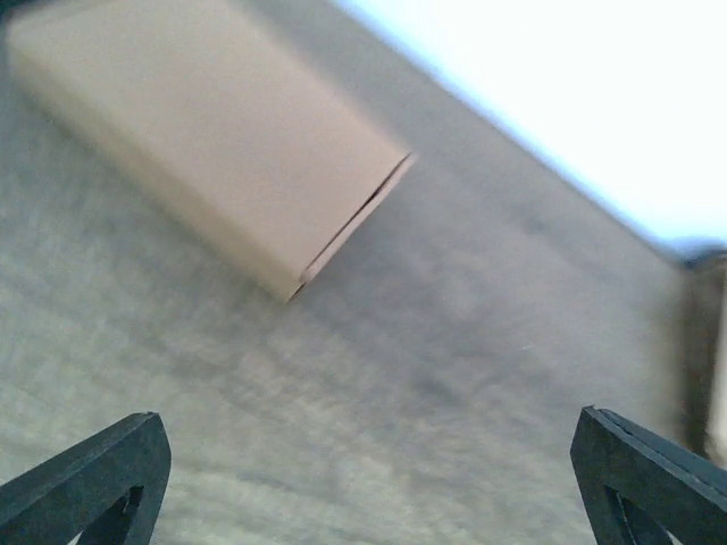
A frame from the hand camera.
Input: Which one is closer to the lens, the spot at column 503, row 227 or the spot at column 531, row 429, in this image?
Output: That's the spot at column 531, row 429.
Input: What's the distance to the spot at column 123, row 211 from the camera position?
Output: Roughly 246 millimeters.
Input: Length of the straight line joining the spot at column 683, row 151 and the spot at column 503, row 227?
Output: Looks like 205 millimeters.
